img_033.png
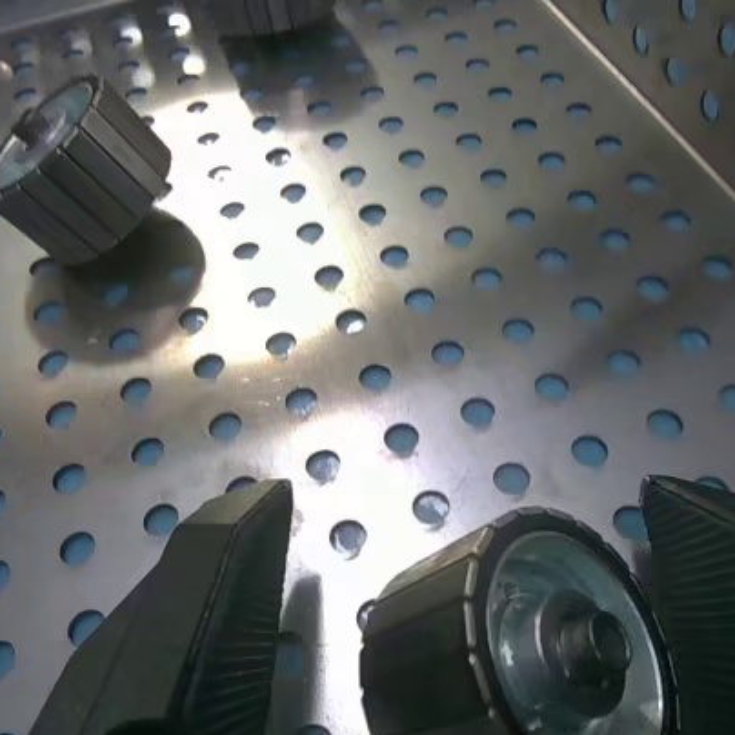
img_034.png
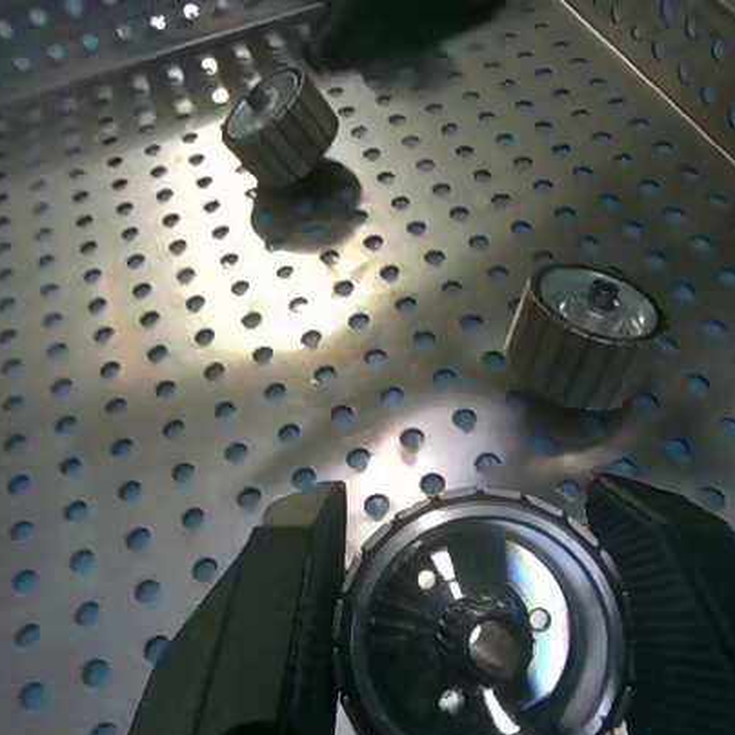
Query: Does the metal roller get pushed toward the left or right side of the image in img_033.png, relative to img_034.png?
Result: left
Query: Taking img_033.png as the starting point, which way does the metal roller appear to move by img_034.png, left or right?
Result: right
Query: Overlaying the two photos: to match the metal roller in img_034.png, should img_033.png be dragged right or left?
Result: right
